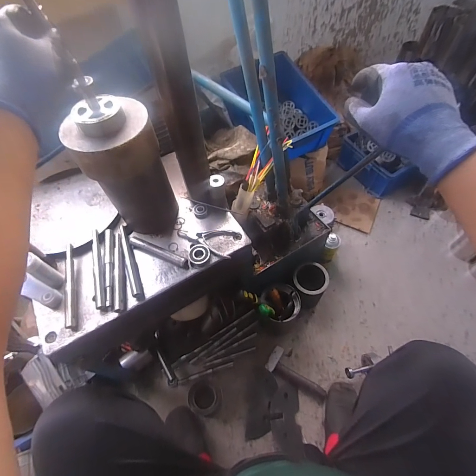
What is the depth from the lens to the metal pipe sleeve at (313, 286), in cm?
93.4
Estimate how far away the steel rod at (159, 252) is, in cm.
60.5
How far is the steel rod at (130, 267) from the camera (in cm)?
60.1
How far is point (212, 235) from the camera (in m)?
0.625
